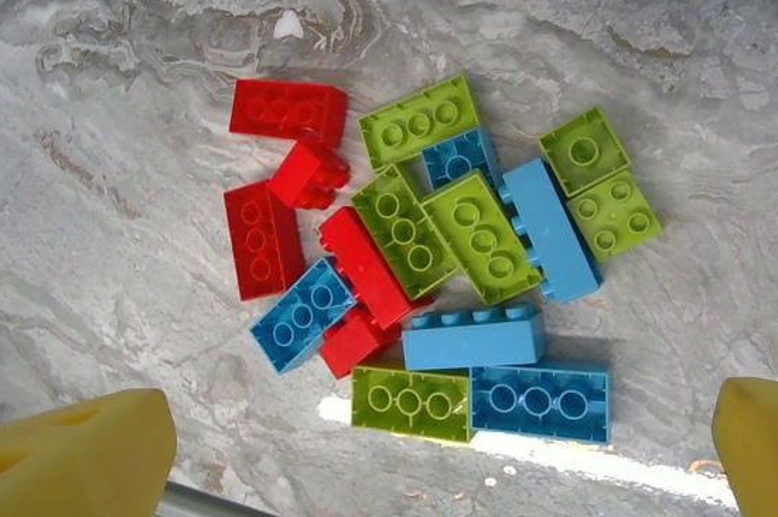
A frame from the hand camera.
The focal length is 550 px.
### how far left-right is the blue brick seen at (553, 399) relative to the hand
Roughly is fine. Say it as you would aloud.
Right by fifty-two millimetres.

### Am I, at my fingertips, closer than 70 millimetres to the lime green brick seen at (613, 215)? Reply YES or NO.
NO.

### Distance of the lime green lego seen at (440, 112) from the lens? Roughly is fine. Say it as you would aloud.
Two hundred ninety millimetres.

### In the direction the gripper is pointing, how far off is the blue brick seen at (553, 399)? Roughly is fine. Say it as you would aloud.
One hundred twenty millimetres.

